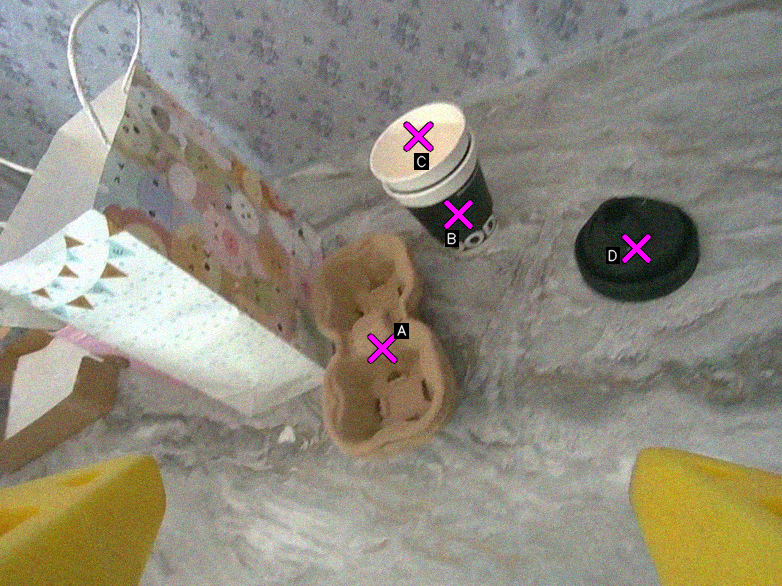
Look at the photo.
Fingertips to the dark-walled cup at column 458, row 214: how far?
around 34.4cm
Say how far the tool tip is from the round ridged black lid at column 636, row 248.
around 32.9cm
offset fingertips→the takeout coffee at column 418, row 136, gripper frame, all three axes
right 2.3cm, then up 1.8cm, then forward 37.6cm
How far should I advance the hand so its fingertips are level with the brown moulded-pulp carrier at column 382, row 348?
around 27.7cm
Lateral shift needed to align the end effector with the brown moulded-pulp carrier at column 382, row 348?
left 0.9cm
